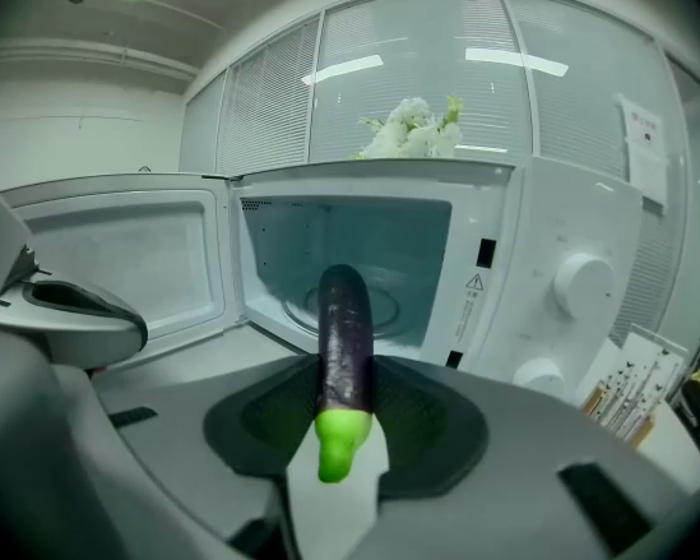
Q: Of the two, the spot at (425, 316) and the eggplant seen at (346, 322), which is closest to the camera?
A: the eggplant seen at (346, 322)
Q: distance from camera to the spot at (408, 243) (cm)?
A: roughly 41.7 centimeters
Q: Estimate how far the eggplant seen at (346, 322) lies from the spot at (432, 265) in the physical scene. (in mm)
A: roughly 335 millimeters
